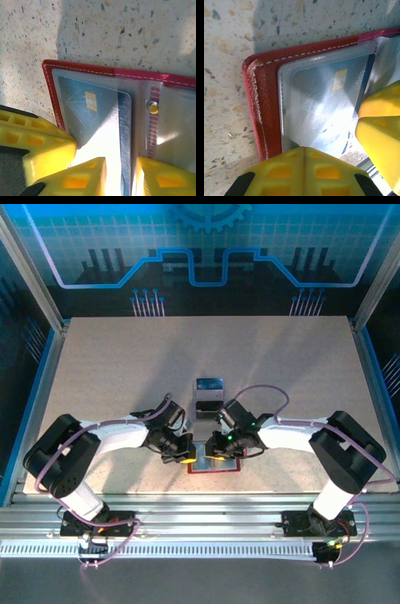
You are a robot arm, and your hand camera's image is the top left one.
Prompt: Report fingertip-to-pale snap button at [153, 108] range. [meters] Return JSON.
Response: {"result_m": 0.040}

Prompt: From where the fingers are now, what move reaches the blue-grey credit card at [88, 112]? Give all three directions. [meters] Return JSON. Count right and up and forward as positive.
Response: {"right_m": -0.020, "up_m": 0.022, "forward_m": 0.022}

